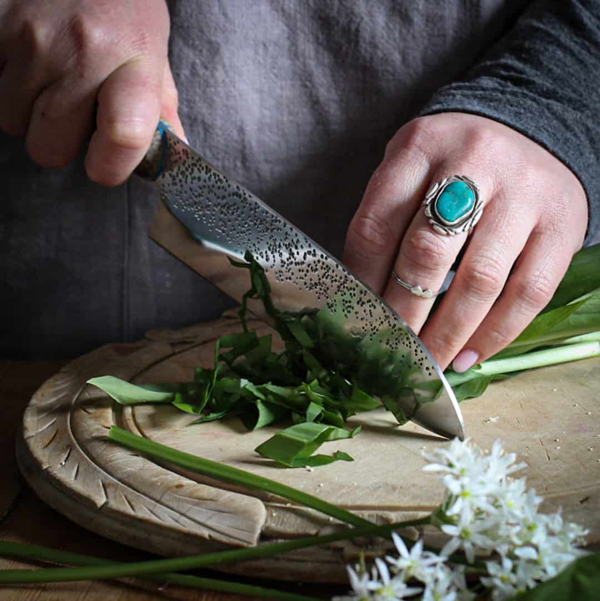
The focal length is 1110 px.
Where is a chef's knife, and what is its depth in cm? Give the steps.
Pixel: (294, 284)
Edges: (145, 156), (462, 423)
Span in the image = sqrt((462 - 145)**2 + (423 - 156)**2) = 414 px
Real span ~ 20.0 cm
Distance from the camera = focal length * real span / span in the image = 1110 * 20.0 / 414 = 53.6 cm
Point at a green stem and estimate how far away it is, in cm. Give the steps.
Pixel: (231, 474)
Edges: (110, 433), (371, 523)
Span in the image = sqrt((371 - 110)**2 + (523 - 433)**2) = 276 px
Real span ~ 11.6 cm
Distance from the camera = focal length * real span / span in the image = 1110 * 11.6 / 276 = 46.7 cm
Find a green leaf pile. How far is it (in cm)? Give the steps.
Pixel: (265, 385)
Edges: (92, 378), (378, 402)
Span in the image = sqrt((378 - 92)**2 + (402 - 378)**2) = 287 px
Real span ~ 13.9 cm
Distance from the camera = focal length * real span / span in the image = 1110 * 13.9 / 287 = 53.8 cm
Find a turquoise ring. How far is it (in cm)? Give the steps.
Pixel: (454, 205)
Edges: (436, 231), (470, 179)
Span in the image = sqrt((470 - 436)**2 + (231 - 179)**2) = 62 px
Real span ~ 2.9 cm
Distance from the camera = focal length * real span / span in the image = 1110 * 2.9 / 62 = 51.9 cm
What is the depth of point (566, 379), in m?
0.58
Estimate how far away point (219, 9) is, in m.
0.65
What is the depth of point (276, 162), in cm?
68.6
